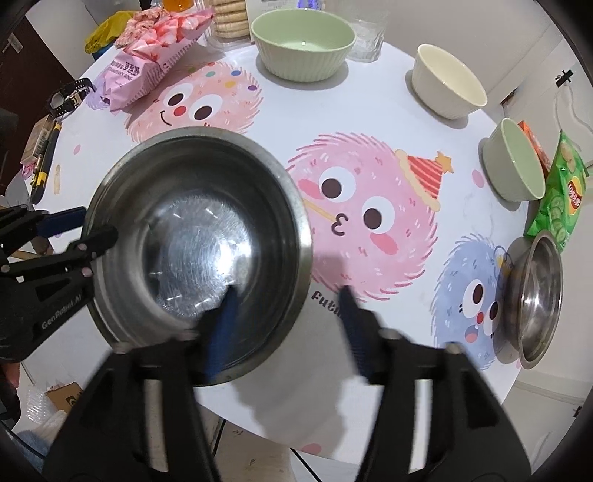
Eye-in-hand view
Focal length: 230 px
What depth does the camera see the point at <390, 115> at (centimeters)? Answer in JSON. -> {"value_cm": 21.7}
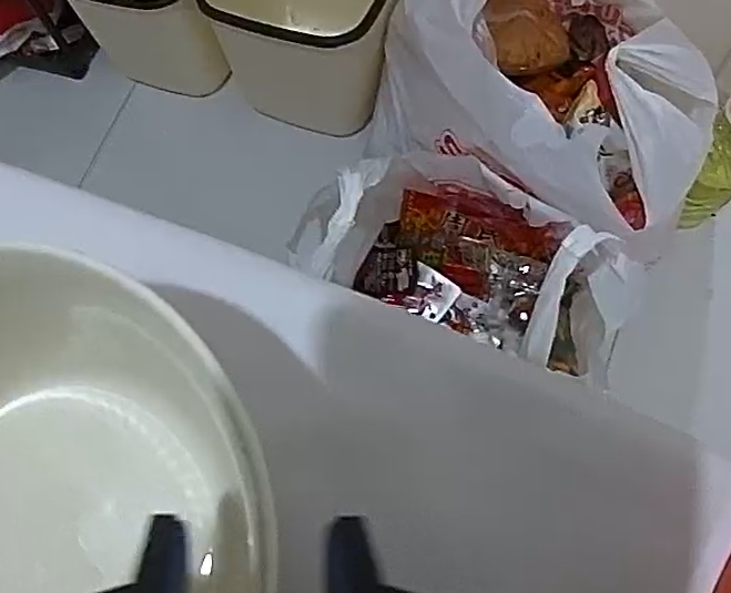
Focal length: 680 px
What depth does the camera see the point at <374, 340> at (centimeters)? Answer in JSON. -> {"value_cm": 16.3}
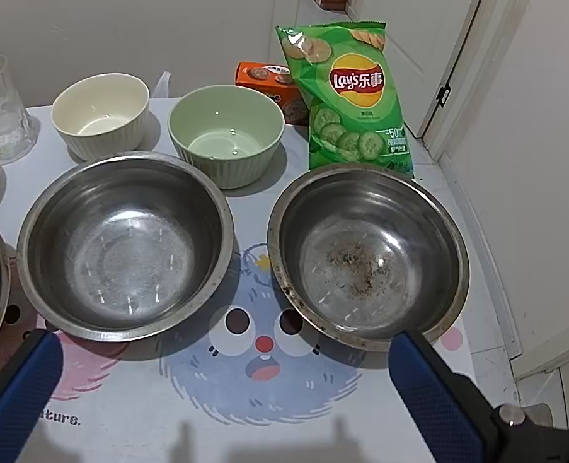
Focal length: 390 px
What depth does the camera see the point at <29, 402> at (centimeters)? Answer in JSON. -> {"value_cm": 7.5}
